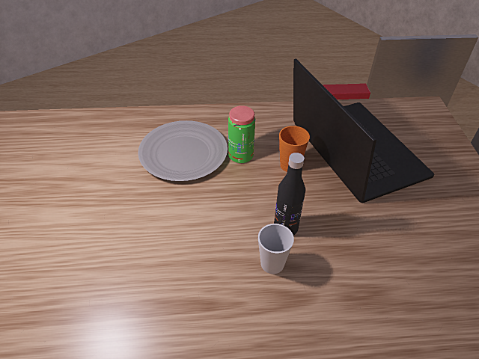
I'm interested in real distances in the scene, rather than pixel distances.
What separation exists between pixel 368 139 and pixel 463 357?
0.470m

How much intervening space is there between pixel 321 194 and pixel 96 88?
92.55 inches

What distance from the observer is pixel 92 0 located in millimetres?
3058

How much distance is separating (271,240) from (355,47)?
2906 millimetres

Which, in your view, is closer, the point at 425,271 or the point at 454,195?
the point at 425,271

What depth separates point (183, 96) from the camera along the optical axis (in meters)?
2.957

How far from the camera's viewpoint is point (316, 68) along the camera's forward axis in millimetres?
3230

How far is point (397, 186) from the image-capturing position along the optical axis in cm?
111.9

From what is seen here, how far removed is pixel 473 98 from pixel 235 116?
8.382 ft

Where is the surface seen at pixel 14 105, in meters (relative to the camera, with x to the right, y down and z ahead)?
(-1.499, -0.491, 2.858)

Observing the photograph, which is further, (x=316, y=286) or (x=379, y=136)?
(x=379, y=136)

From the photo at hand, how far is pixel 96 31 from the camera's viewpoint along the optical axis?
321.1cm

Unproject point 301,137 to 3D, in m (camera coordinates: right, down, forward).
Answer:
(0.164, -0.110, 1.141)

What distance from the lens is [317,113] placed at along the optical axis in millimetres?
1126

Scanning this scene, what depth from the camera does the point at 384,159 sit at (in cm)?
118.8

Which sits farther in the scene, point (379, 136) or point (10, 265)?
point (379, 136)

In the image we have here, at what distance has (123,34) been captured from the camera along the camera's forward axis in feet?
11.031
